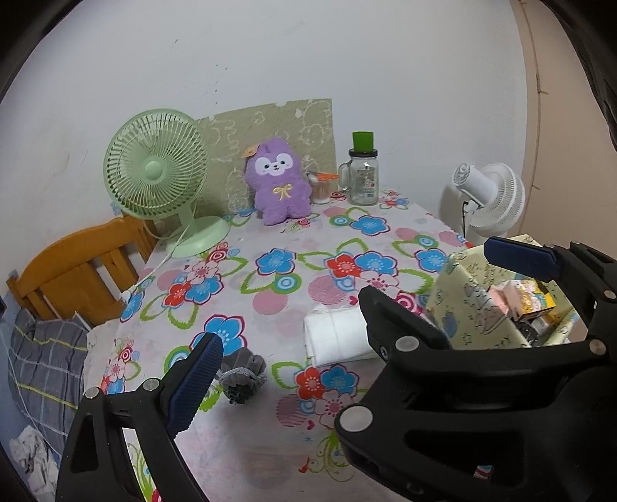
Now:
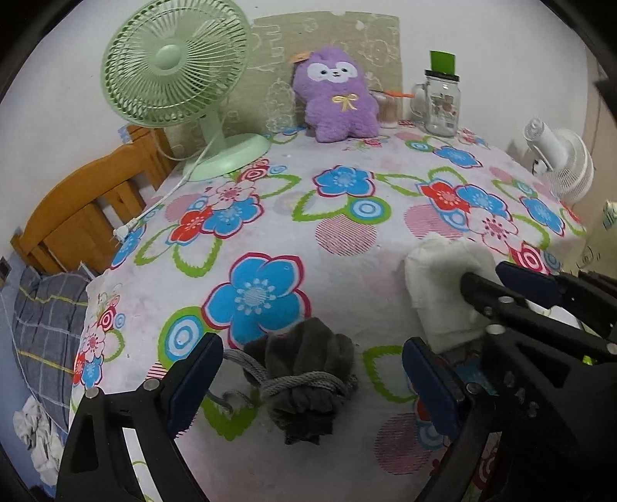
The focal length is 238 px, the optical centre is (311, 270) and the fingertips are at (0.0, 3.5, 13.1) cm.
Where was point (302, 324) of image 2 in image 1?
[238, 350]
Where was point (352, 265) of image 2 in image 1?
[271, 320]
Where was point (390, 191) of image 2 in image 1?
[304, 268]
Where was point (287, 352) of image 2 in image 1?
[230, 362]
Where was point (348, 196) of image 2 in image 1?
[276, 274]
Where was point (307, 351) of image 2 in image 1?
[239, 361]
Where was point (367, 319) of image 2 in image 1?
[276, 348]
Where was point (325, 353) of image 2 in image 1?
[246, 361]
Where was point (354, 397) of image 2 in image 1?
[264, 385]
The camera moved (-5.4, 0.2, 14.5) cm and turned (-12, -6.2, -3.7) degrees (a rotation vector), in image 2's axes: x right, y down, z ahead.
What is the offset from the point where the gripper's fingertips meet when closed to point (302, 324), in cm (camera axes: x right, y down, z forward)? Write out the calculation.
Same point in image 1: (238, 350)
Lens distortion: too large to triangulate
Depth ≈ 12.9 cm
Right of the camera = (x - centre x) * depth / focal length = (302 - 311) * 12.9 / 238 = -0.5 cm
Down from the camera = (y - centre y) * depth / focal length = (324 - 270) * 12.9 / 238 = 2.9 cm
From the fingertips = (right, down, depth) - fingertips = (-0.5, 2.9, 12.9) - (0.0, 3.5, 13.1) = (-0.5, -0.6, -0.2) cm
Would closing now pinch that exact spot? yes
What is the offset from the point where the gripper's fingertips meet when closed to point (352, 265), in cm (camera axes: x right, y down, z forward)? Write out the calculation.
Same point in image 1: (271, 320)
Lens distortion: small
With the camera's turn undone = (271, 320) rotated by (12, 6.2, 3.7) degrees = (296, 267)
Parallax in x = 296 - 352 = -56 px
Pixels from centre = 296 - 311 = -15 px
Depth = (focal length * move right - pixels from centre * move ahead) / parallax = (238 * (-5.4) - (-15) * 14.5) / (-56) = (-1285.2 - (-217.5)) / (-56) = -1067.7 / (-56) = 19.1 cm
Right of the camera = (x - centre x) * depth / focal length = (352 - 311) * 19.1 / 238 = 3.3 cm
Down from the camera = (y - centre y) * depth / focal length = (265 - 270) * 19.1 / 238 = -0.4 cm
From the fingertips = (right, down, depth) - fingertips = (3.3, -0.4, 19.1) - (0.0, 3.5, 13.1) = (3.3, -3.9, 6.0) cm
Would closing now pinch that exact spot? no
